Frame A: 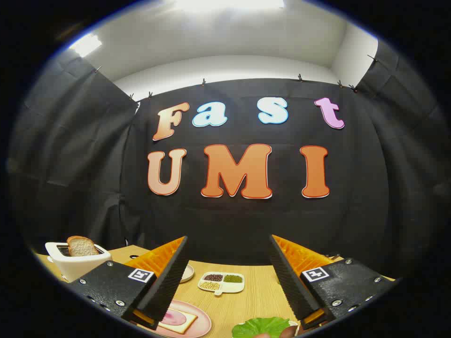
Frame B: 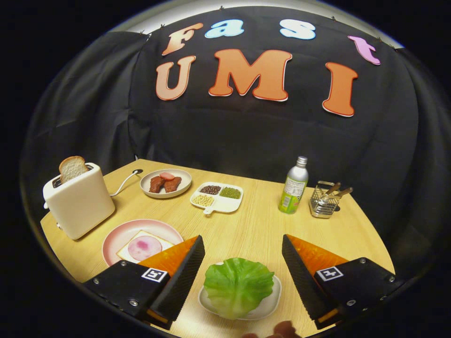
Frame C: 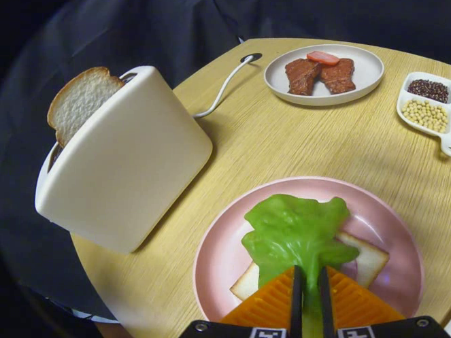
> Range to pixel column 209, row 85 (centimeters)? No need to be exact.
50
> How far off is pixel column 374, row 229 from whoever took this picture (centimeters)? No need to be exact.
16
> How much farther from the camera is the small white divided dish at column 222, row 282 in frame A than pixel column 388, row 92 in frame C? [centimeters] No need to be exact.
14
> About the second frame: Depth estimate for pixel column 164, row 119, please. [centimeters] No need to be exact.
89
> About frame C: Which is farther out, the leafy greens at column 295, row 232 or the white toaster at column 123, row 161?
white toaster
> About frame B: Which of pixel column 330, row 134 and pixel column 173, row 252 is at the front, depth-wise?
pixel column 173, row 252
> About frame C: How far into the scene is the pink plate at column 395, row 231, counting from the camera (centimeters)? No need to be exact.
14
